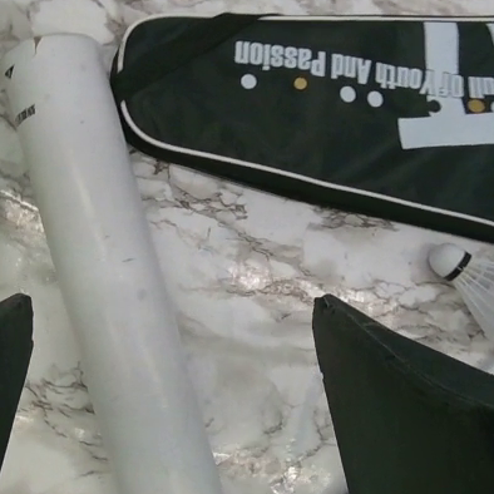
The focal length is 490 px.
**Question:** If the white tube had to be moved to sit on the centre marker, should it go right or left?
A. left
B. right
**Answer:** B

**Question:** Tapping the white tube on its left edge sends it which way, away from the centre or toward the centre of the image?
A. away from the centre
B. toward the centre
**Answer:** B

